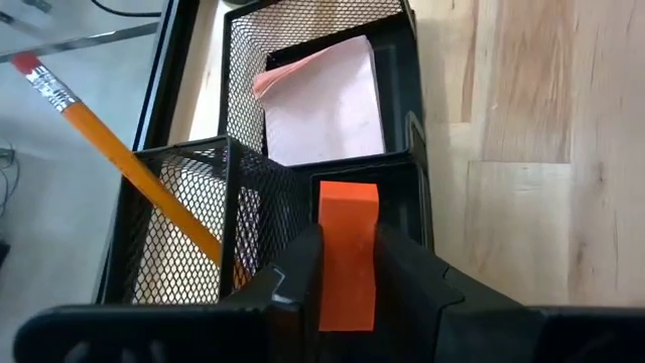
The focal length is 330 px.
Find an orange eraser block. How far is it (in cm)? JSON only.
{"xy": [348, 215], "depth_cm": 9.9}
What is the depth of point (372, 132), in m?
0.187
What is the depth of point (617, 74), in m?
0.149
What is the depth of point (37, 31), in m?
2.530
